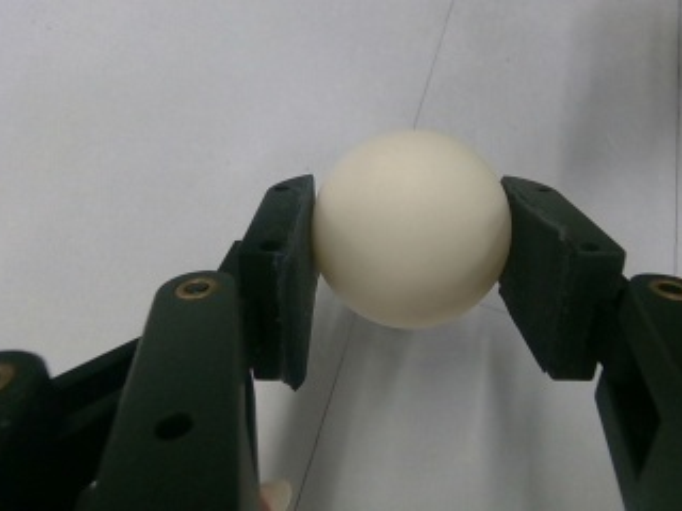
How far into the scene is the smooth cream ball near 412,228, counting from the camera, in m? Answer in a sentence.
The range from the camera to the smooth cream ball near 412,228 is 0.070 m.

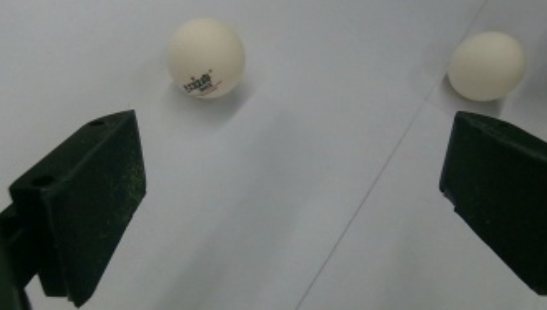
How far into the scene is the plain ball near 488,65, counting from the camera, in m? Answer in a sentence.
The range from the camera to the plain ball near 488,65 is 0.200 m.

